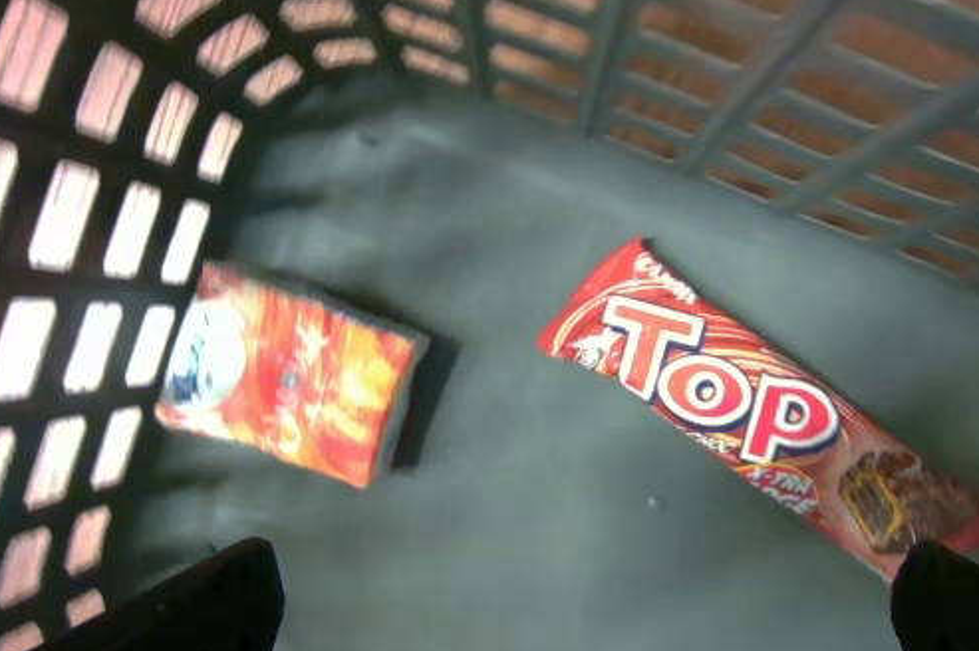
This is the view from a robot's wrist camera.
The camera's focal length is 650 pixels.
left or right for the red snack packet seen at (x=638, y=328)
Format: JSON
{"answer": "right"}
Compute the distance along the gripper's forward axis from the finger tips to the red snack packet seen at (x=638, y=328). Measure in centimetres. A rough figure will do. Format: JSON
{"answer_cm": 13}
